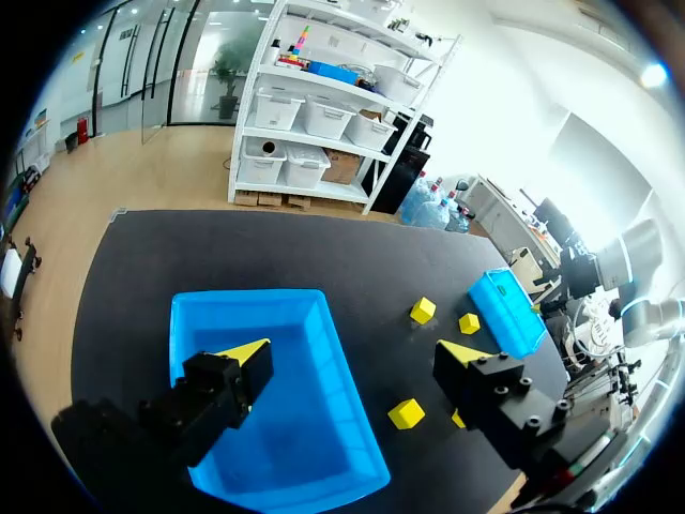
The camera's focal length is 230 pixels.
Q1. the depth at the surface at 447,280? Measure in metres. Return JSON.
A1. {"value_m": 0.498}

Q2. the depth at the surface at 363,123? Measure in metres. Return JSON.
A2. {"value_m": 1.314}

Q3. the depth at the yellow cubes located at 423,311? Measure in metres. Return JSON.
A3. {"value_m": 0.360}

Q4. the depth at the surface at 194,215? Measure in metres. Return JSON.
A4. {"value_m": 0.330}

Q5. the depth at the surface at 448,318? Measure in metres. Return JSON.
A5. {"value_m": 0.413}

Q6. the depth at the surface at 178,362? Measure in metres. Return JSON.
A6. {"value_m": 0.144}

